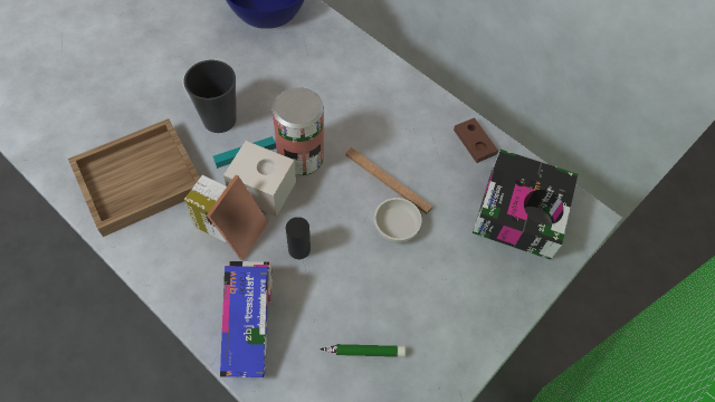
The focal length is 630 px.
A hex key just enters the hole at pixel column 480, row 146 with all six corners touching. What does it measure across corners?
1.7 cm
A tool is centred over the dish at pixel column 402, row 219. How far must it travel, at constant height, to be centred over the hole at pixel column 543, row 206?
19.2 cm
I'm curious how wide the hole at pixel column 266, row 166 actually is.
2.5 cm
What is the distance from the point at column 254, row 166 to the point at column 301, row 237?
12.4 cm
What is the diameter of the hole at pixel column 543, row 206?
5.3 cm
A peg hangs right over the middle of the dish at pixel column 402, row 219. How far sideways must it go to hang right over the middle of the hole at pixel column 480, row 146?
17.9 cm
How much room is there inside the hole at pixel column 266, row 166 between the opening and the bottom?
0.9 cm
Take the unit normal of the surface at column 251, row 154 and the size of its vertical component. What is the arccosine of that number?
0 degrees
